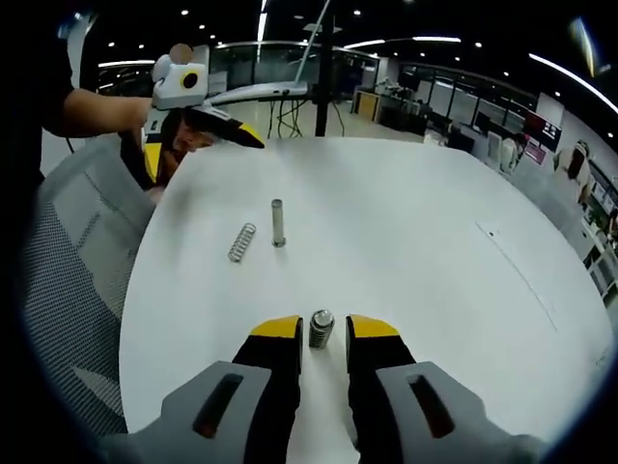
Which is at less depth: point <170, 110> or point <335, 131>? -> point <170, 110>
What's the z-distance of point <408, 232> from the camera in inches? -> 11.2 inches
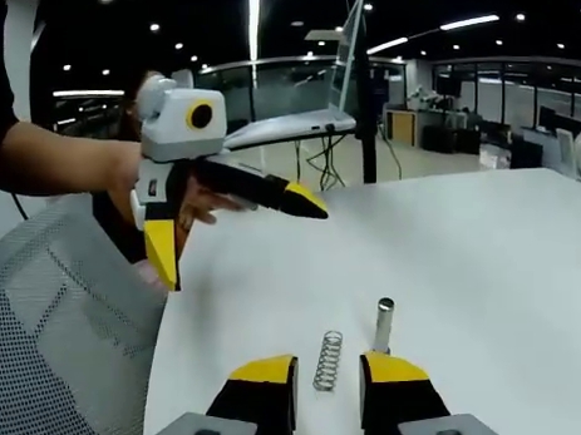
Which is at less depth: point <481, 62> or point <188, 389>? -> point <188, 389>
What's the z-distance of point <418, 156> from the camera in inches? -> 166.9 inches
